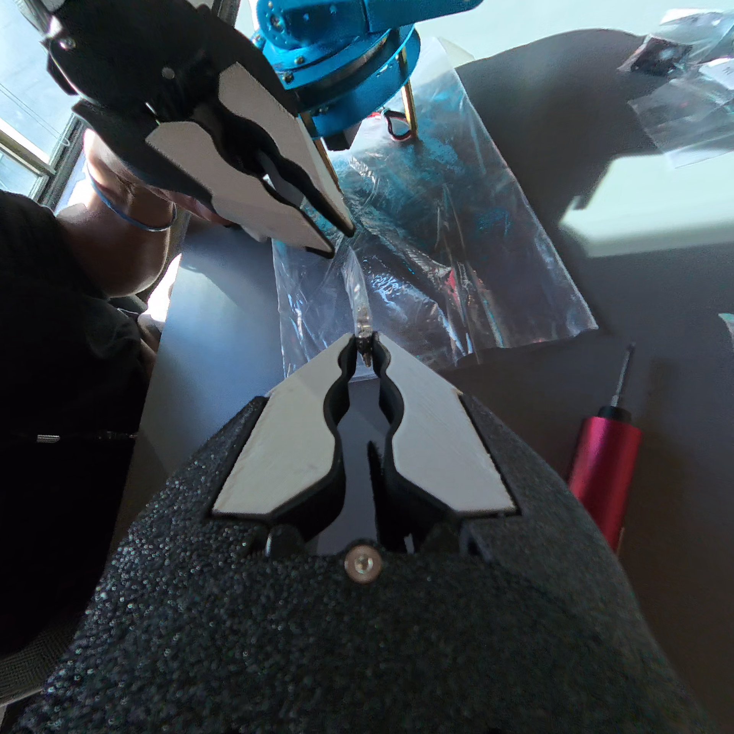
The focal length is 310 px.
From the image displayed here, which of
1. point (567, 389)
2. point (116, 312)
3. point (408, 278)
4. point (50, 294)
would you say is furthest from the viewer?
point (116, 312)

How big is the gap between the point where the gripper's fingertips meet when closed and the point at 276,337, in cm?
8.8

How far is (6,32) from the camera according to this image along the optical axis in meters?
1.49

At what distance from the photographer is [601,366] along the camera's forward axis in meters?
0.14

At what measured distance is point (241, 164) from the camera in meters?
0.19

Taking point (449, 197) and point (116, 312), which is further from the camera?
point (116, 312)

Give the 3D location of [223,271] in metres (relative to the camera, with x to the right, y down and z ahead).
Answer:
(-0.120, -0.080, 0.257)

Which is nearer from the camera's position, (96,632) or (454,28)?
(96,632)

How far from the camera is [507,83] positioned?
0.750 ft

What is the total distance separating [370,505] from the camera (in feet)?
0.51

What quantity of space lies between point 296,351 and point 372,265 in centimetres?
7.7

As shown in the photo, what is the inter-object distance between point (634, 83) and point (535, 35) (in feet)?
0.32

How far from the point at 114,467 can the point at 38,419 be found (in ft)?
0.27

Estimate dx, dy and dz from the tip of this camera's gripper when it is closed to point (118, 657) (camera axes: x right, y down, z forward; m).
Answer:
(-0.033, 0.055, -0.110)

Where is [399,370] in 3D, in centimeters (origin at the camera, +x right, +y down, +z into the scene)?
(1.1, 0.1, 10.7)

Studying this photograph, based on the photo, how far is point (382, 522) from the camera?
150mm

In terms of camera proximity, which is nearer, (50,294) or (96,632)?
(96,632)

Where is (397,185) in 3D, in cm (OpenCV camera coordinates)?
(2.3, -13.4, 22.8)

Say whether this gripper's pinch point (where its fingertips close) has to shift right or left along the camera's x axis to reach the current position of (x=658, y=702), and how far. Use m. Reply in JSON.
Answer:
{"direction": "right", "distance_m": 0.039}

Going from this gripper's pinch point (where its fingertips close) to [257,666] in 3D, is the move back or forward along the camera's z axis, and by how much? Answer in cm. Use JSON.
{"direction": "back", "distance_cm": 11.1}

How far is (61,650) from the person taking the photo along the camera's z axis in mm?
270

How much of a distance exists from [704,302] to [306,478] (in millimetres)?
190

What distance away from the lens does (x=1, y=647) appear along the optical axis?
24.7 centimetres

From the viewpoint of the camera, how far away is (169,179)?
150 millimetres

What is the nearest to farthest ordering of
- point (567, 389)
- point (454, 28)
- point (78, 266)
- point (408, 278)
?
point (567, 389), point (408, 278), point (454, 28), point (78, 266)

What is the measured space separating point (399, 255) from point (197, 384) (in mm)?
169
